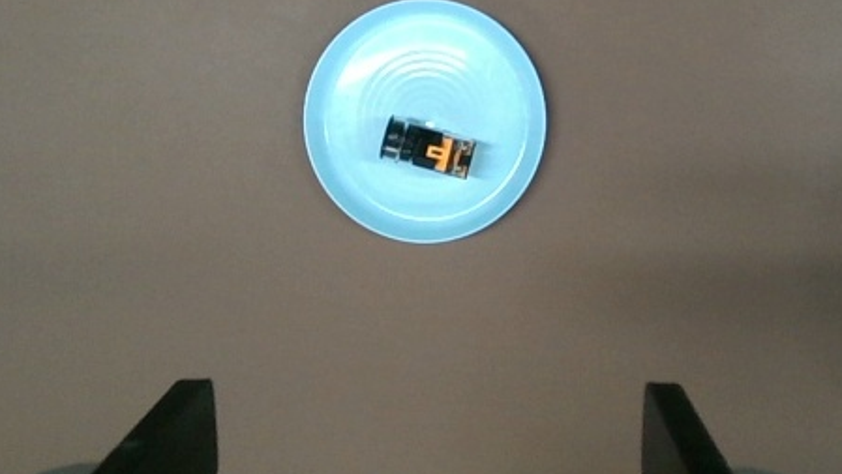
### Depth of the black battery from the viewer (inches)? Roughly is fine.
The distance between the camera and the black battery comes out to 21 inches.

